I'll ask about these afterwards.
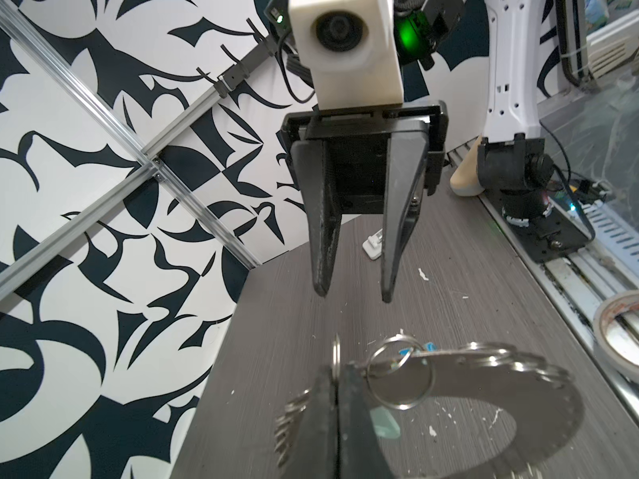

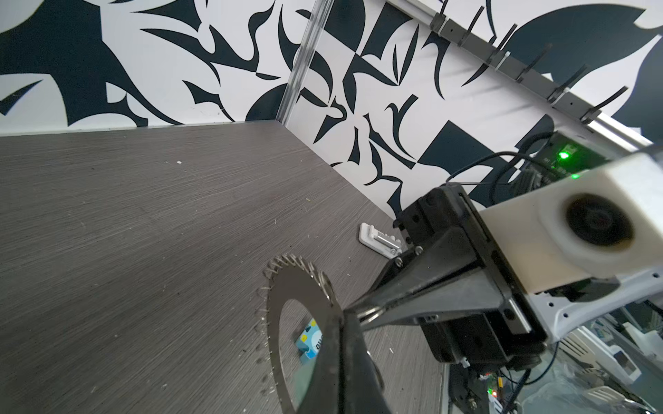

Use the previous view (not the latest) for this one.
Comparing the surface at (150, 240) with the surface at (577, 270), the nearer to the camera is the surface at (577, 270).
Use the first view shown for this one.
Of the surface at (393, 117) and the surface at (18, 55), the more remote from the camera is the surface at (18, 55).
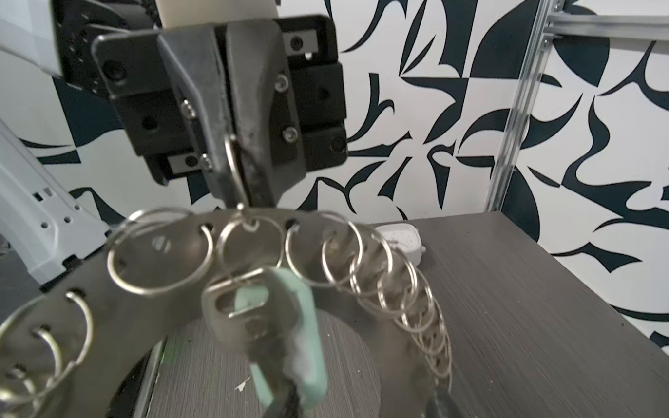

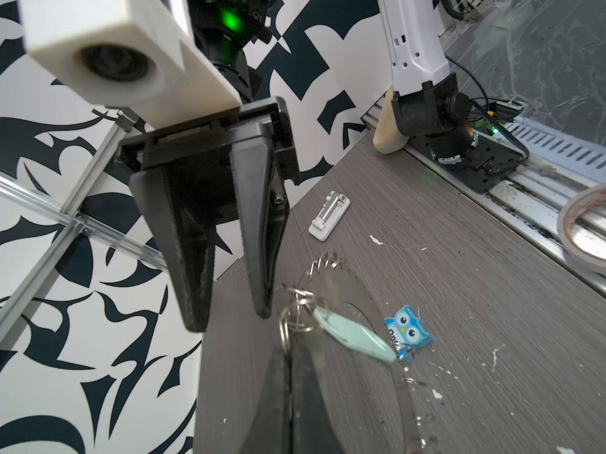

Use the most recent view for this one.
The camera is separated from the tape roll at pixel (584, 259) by 27.3 centimeters.
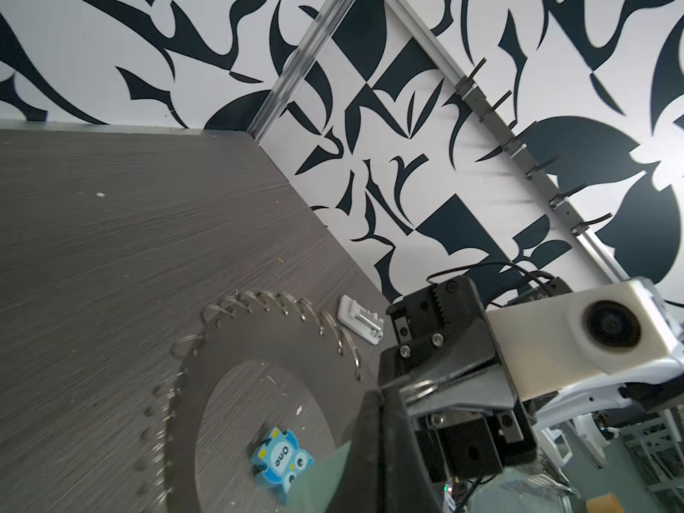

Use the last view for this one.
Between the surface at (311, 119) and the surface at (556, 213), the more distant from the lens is the surface at (311, 119).
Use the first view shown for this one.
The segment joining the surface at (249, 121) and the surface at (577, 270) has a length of 72.4 centimeters.
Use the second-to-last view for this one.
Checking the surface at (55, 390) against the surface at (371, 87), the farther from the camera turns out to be the surface at (371, 87).
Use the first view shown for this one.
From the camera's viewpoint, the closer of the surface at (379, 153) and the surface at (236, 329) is the surface at (379, 153).
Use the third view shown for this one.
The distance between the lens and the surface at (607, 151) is 55.4 centimeters.
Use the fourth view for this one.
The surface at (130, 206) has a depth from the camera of 69.2 centimeters.
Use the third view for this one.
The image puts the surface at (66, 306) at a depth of 8.2 centimeters.
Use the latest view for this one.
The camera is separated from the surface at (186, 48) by 51.1 centimeters.
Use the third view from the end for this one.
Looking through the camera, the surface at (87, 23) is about 24.8 centimeters away.
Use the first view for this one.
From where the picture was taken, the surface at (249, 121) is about 70.4 centimeters away.
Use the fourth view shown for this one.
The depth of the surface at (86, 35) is 6.4 centimeters.
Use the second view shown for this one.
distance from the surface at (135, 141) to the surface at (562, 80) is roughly 88.1 centimeters
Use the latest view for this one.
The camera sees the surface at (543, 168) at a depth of 56.2 centimeters.
